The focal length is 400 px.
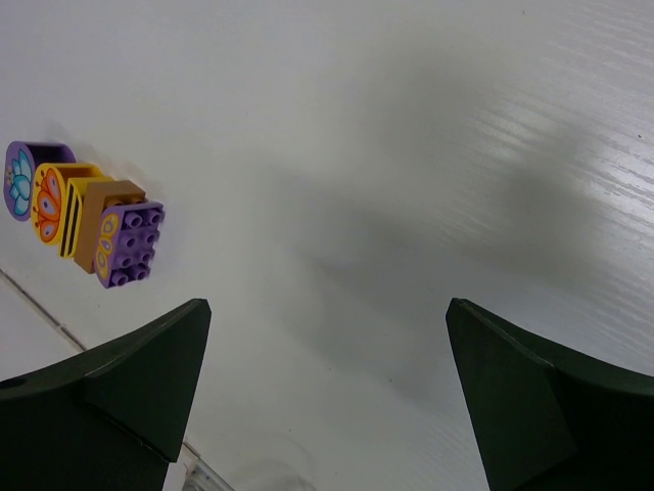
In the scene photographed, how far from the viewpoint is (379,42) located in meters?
0.186

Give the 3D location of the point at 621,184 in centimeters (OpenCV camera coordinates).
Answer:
(11.0, -2.5, 15.2)

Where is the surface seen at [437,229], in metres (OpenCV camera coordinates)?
(0.048, -0.010, 0.189)

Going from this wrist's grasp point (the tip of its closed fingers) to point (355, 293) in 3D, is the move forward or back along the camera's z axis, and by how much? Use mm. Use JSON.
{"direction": "forward", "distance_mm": 67}

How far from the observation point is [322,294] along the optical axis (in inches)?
8.88

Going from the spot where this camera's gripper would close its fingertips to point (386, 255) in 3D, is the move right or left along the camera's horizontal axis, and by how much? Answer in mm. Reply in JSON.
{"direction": "right", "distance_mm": 29}

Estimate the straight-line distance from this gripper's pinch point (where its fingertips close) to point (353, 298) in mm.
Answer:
69

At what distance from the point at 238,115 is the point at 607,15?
0.177 meters

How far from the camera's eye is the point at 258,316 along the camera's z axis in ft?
0.823

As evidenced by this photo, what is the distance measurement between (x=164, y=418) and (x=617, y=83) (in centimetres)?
19.0

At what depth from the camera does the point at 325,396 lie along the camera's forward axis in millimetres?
237

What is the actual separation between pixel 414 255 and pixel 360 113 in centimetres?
7.4

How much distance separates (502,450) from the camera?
104mm

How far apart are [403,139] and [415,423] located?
147 mm

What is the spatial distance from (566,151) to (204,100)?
0.643ft

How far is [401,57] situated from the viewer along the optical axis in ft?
0.599

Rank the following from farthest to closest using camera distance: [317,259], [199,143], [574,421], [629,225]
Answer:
[199,143]
[317,259]
[629,225]
[574,421]

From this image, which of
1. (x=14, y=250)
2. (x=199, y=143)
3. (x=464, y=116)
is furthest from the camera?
(x=14, y=250)

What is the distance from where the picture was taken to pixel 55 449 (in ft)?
0.218

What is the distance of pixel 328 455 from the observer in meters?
0.245

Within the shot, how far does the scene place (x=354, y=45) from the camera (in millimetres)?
192

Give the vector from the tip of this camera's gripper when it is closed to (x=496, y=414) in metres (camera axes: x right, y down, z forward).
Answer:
(0.046, 0.023, -0.041)

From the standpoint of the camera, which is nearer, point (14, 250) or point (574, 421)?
point (574, 421)

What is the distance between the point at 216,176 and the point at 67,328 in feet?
0.766

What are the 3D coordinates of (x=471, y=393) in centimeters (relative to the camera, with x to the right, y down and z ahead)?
(4.3, 4.5, 12.5)

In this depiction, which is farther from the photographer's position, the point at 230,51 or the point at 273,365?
the point at 273,365

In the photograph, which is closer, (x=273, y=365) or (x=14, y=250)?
(x=273, y=365)
